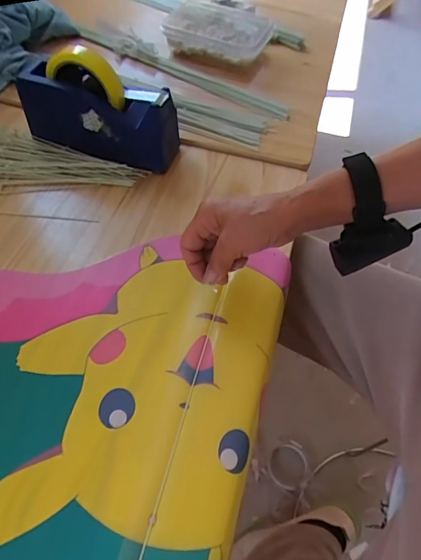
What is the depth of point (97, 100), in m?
0.506
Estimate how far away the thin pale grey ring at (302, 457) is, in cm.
82.5
